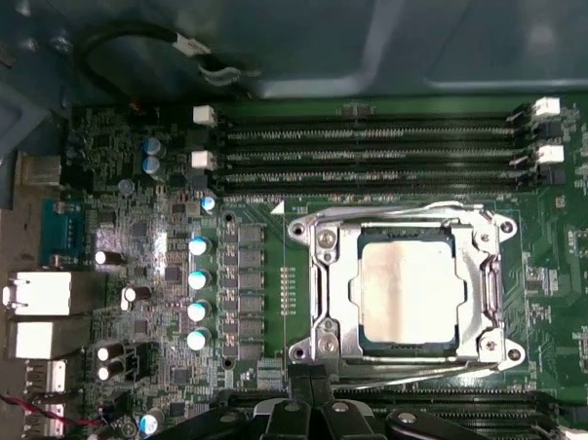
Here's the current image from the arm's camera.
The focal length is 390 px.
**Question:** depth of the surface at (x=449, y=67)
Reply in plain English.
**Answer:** Approximately 0.164 m.

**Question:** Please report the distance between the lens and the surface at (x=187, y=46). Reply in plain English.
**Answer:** 0.144 m.

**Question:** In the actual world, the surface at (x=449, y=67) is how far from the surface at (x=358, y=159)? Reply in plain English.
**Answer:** That's roughly 0.053 m.

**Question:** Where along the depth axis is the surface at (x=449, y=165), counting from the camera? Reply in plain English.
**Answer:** 0.178 m, roughly.

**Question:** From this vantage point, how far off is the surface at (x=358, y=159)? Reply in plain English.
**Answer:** 0.180 m or so.

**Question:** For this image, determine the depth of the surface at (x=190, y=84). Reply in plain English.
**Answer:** It's roughly 0.173 m from the lens.

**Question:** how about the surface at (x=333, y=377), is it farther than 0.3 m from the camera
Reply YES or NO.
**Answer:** NO

